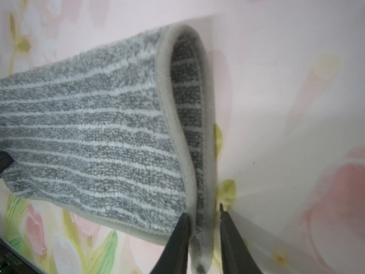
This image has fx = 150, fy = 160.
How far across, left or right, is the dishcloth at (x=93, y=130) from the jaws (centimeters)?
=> For the dishcloth at (x=93, y=130): 8.5 cm left.
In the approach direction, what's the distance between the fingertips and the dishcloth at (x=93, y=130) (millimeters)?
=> Roughly 42 mm.
